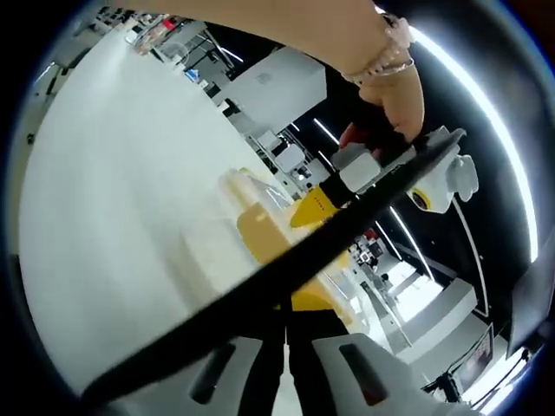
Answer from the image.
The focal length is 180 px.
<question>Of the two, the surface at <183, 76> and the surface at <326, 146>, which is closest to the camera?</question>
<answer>the surface at <183, 76></answer>
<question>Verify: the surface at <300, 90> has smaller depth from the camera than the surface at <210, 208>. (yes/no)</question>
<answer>no</answer>
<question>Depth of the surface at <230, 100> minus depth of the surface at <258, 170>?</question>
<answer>1683 mm</answer>
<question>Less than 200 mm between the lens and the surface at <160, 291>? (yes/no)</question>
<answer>yes</answer>
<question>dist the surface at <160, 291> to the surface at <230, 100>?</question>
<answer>3169 mm</answer>
